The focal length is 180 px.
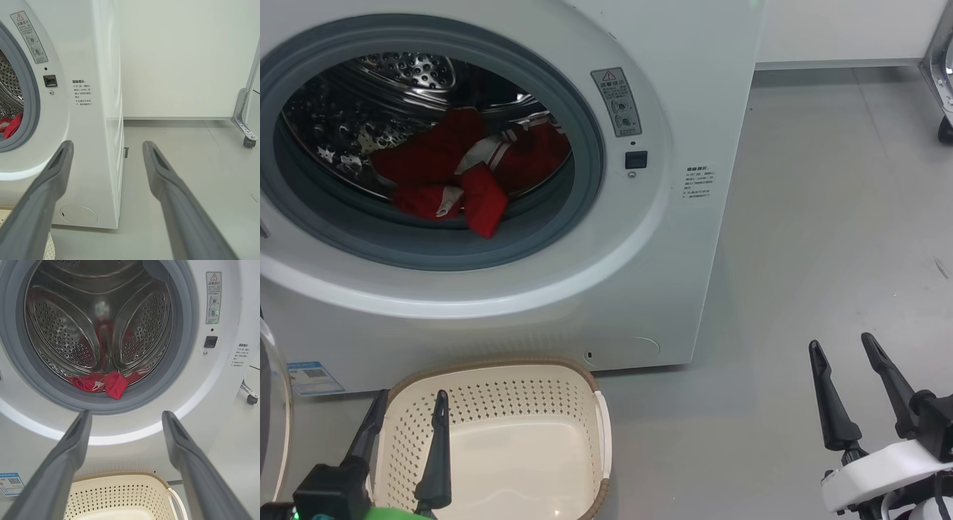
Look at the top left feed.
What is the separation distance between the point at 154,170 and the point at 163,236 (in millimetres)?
523

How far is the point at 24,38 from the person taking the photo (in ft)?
0.878

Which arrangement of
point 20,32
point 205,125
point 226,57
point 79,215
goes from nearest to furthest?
point 20,32 < point 79,215 < point 226,57 < point 205,125

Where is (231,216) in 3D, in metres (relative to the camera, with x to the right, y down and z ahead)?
(0.319, 0.274, 0.590)

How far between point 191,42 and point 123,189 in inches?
26.33

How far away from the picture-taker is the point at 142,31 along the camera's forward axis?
788 mm

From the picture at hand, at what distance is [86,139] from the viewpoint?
1.124 feet

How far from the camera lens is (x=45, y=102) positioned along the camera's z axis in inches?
12.65

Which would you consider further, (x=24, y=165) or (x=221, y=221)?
(x=221, y=221)

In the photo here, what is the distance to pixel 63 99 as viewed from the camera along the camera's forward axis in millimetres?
316

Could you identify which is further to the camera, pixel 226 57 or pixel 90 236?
pixel 226 57

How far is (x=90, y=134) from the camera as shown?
1.105ft

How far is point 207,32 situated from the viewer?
2.604 feet

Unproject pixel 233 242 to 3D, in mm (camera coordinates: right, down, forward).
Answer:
(289, 313, 512)

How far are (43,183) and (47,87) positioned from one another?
0.279 meters

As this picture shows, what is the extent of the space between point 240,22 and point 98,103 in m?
0.766

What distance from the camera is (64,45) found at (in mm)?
258

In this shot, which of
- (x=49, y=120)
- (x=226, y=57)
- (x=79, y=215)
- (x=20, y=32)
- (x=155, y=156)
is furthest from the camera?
(x=226, y=57)

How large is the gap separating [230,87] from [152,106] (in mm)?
360

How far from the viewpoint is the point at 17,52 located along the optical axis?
0.903 feet

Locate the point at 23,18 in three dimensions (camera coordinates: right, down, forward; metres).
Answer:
(-0.159, -0.170, 0.254)

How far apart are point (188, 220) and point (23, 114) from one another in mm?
354
